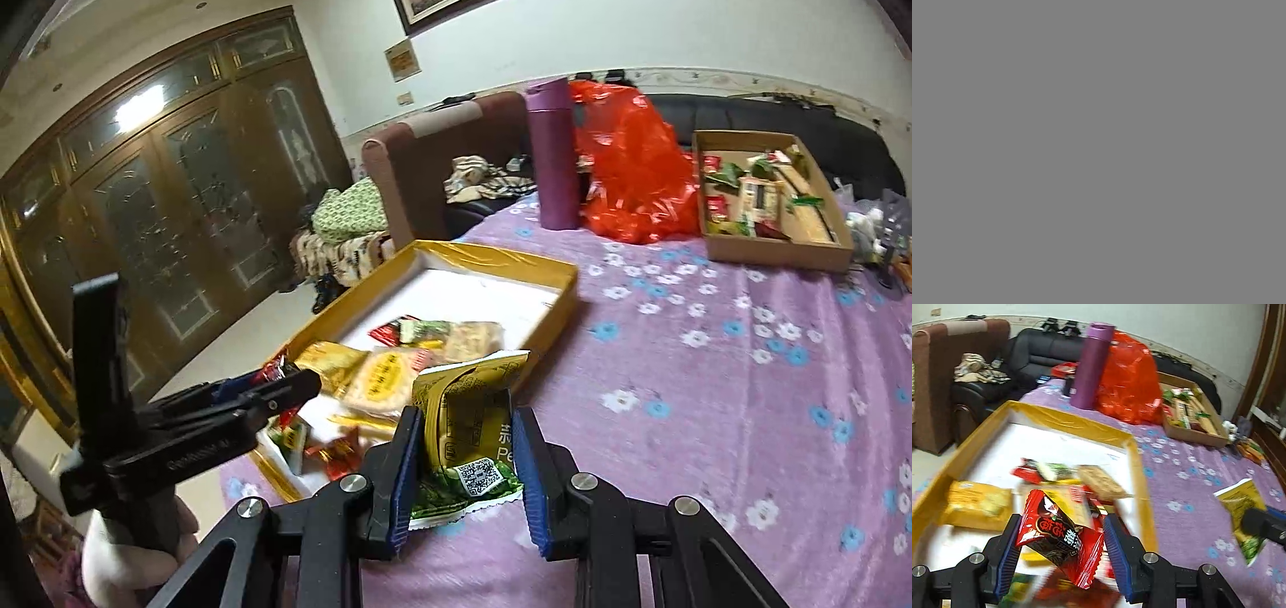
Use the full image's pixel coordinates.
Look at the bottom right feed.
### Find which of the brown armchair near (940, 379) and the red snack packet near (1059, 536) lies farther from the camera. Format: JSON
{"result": "brown armchair"}

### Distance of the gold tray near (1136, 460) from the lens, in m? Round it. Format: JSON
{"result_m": 0.31}

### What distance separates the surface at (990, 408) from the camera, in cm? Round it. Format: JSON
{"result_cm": 111}

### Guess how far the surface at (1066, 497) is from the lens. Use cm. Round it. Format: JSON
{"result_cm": 23}

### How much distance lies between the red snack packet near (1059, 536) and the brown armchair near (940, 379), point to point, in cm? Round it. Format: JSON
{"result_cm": 135}

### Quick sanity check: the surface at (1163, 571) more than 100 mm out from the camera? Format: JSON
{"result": false}

